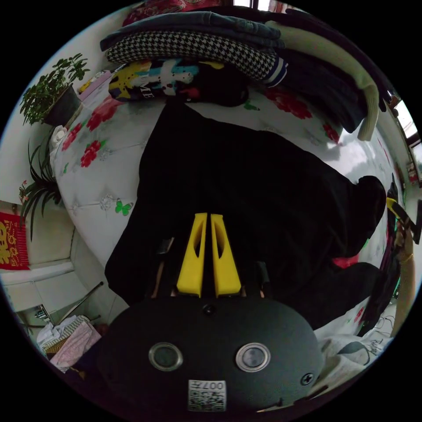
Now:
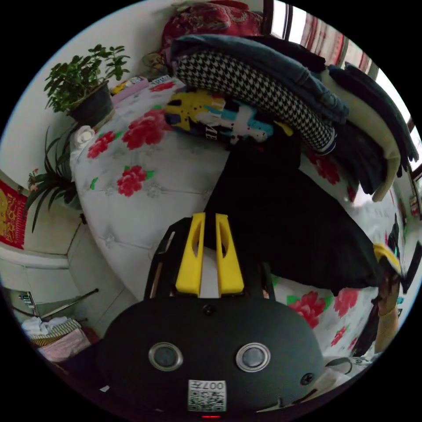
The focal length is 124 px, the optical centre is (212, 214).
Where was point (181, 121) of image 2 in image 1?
[121, 91]
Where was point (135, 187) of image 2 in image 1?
[92, 157]
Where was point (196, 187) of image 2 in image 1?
[136, 140]
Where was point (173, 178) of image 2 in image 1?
[119, 139]
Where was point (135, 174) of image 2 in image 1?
[93, 148]
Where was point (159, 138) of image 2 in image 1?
[112, 113]
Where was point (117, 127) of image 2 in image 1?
[83, 118]
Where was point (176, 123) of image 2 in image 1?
[118, 95]
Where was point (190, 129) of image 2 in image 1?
[130, 95]
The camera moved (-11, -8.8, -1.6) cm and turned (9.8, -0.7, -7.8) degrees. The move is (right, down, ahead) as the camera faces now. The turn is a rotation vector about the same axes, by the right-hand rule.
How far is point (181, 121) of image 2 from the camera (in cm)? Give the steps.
In image 1: (121, 91)
Lens distortion: too large to triangulate
Depth ~ 22.1 cm
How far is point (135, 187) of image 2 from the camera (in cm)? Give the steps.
In image 1: (92, 157)
Lens distortion: too large to triangulate
Depth ~ 25.4 cm
